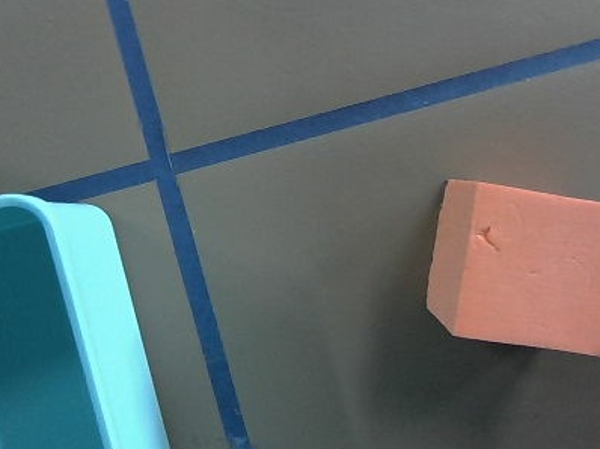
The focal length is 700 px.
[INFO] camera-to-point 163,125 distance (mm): 321
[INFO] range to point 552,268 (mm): 272
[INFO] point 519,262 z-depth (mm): 272
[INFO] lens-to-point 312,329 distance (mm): 332
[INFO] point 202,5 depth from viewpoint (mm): 316
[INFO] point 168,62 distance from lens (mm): 318
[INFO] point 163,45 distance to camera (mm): 317
